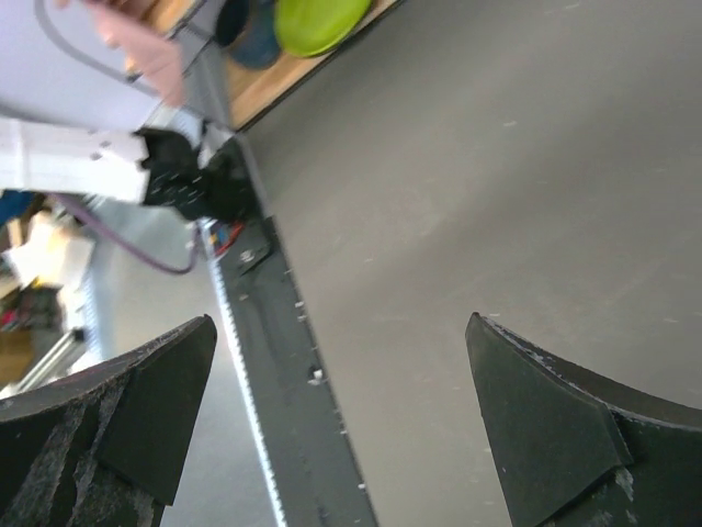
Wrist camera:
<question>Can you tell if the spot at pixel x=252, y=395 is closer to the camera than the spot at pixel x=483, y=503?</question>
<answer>no</answer>
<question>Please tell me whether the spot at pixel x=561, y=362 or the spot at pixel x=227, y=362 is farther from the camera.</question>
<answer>the spot at pixel x=227, y=362</answer>
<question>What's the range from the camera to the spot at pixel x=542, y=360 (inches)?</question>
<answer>4.1 inches</answer>
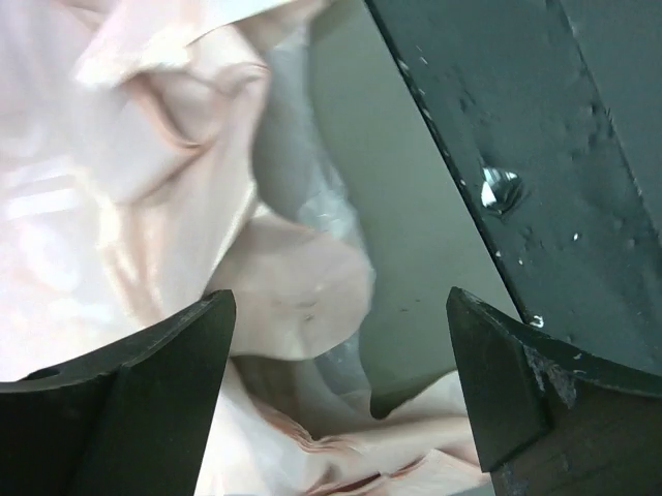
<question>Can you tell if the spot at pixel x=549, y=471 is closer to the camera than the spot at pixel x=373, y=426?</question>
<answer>yes</answer>
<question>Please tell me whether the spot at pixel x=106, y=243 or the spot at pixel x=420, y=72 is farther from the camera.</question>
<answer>the spot at pixel x=106, y=243</answer>
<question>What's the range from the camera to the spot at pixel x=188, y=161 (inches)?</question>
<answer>7.0 inches</answer>
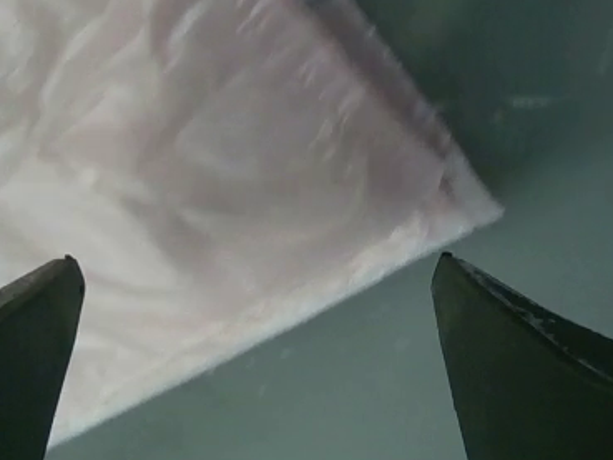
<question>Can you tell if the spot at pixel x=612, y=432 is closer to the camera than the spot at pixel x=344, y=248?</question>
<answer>yes</answer>
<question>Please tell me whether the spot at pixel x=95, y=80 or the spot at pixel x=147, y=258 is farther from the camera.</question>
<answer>the spot at pixel x=147, y=258</answer>
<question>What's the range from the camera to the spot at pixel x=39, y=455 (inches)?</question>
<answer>4.9 inches</answer>
